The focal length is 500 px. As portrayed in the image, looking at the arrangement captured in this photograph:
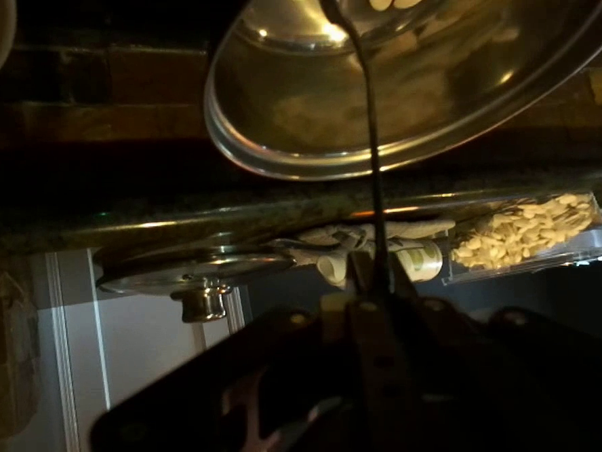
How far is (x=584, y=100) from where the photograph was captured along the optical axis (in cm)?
65.0

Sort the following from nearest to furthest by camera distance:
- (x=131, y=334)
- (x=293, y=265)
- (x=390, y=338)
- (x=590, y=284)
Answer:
(x=390, y=338)
(x=293, y=265)
(x=131, y=334)
(x=590, y=284)

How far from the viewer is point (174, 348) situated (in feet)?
6.445

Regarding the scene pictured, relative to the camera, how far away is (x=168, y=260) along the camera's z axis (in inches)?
15.42

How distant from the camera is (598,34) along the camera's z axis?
26.7 centimetres

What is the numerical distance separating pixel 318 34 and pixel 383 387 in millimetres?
246

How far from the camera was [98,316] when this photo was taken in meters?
1.885

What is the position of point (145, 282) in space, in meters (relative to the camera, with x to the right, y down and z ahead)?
(-0.137, 0.050, 0.430)

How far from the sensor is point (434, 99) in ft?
1.026

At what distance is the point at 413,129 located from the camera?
311 mm

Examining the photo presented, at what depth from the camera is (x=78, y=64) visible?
394mm

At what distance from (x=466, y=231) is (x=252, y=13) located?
417 millimetres

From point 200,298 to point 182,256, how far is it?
8.2cm

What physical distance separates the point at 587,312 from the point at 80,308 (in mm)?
2823

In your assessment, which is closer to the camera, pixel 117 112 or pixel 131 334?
pixel 117 112

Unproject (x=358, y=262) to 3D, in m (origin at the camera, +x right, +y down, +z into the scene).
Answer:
(0.018, 0.012, 0.159)

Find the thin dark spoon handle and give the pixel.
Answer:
(372, 122)

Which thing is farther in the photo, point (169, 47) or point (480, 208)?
point (480, 208)
